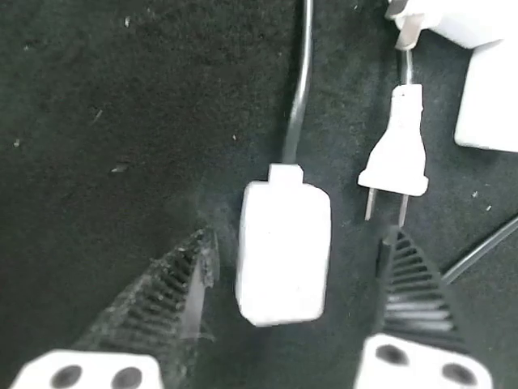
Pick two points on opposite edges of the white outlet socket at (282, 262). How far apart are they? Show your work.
Real size ≈ 5.4 cm
Edge pixels: (278, 323), (290, 165)
Apparent size = √((290 - 278)² + (323 - 165)²) = 158 px
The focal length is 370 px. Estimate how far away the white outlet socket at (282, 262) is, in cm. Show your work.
Distance from the camera = focal length × real size / apparent size = 370 × 5.4 / 158 = 12.6 cm
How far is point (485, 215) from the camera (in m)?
0.168
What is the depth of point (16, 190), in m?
0.124
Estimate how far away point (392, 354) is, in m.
0.077
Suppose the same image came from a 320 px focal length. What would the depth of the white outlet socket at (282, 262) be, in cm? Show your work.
Distance from the camera = focal length × real size / apparent size = 320 × 5.4 / 158 = 10.9 cm
